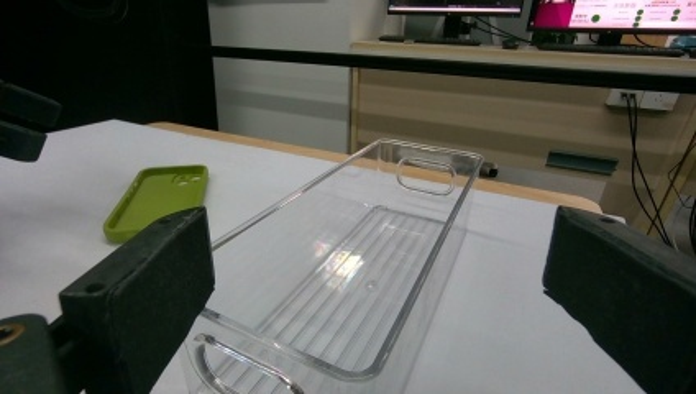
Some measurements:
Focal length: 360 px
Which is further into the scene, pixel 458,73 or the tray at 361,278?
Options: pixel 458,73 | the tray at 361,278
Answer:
pixel 458,73
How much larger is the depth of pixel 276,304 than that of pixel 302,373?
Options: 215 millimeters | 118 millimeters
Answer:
118 millimeters
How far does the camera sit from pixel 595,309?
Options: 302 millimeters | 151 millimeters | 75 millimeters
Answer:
75 millimeters
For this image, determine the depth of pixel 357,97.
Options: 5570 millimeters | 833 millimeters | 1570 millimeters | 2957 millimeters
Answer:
1570 millimeters
